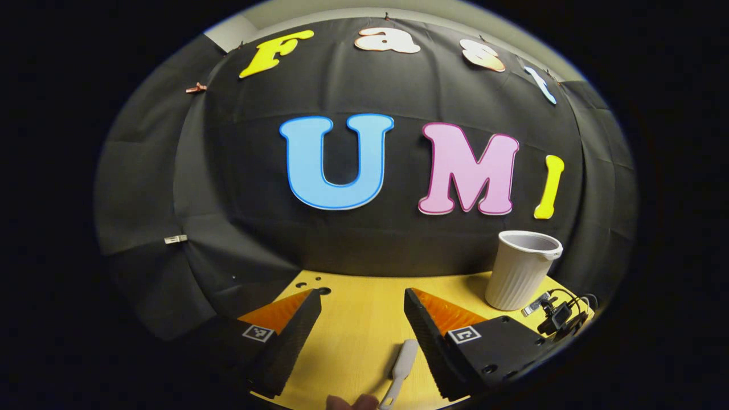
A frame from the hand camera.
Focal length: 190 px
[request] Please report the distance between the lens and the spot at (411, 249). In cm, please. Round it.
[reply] 56 centimeters.
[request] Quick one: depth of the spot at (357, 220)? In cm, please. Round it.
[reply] 54 centimeters.
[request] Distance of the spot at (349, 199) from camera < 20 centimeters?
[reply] Nope.
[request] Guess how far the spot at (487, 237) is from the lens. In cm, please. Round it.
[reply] 52 centimeters.
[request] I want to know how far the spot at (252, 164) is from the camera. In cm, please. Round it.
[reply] 50 centimeters.
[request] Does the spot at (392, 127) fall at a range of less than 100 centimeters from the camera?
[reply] Yep.
